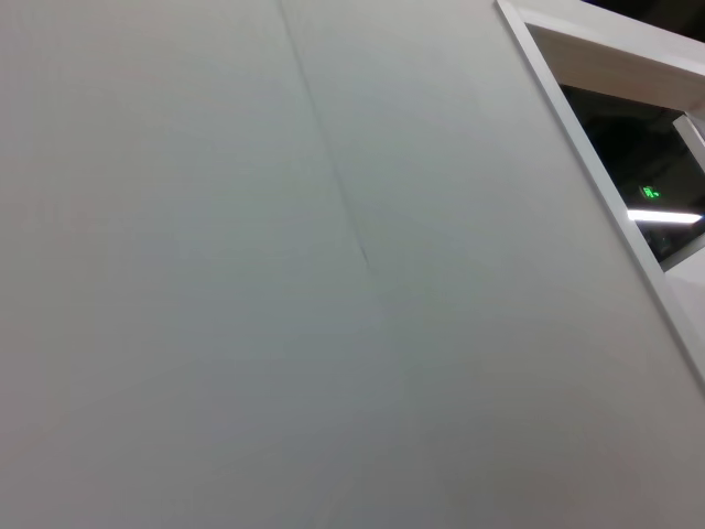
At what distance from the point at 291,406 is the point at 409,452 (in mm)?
142

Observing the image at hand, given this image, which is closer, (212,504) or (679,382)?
(212,504)

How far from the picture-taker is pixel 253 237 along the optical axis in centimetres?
74.3

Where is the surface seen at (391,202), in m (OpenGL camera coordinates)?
(0.042, 0.085, -0.887)

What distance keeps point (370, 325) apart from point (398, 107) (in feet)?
1.254

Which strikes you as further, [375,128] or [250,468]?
[375,128]

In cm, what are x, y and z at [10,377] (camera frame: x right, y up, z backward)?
(-28.8, -9.2, -55.4)

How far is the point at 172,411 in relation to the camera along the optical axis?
0.607m

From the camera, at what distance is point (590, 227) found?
110.5 cm

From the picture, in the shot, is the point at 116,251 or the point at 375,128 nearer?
the point at 116,251

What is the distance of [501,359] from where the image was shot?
0.852 m

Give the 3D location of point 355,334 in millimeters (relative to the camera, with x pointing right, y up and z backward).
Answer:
(-5, -77, -751)

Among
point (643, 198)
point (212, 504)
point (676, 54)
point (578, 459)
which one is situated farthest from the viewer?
point (643, 198)

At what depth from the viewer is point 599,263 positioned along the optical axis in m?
1.066

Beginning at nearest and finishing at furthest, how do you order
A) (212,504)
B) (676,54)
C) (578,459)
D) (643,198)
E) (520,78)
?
(212,504), (578,459), (520,78), (676,54), (643,198)

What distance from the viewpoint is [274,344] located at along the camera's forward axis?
27.25 inches

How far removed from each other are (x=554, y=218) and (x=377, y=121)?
0.333m

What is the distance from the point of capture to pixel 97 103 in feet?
2.378

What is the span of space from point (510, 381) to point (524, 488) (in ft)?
0.429

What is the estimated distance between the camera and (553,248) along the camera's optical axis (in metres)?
1.023

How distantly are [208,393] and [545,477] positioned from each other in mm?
419

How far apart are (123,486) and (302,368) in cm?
20.7

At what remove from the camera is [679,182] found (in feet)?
15.438
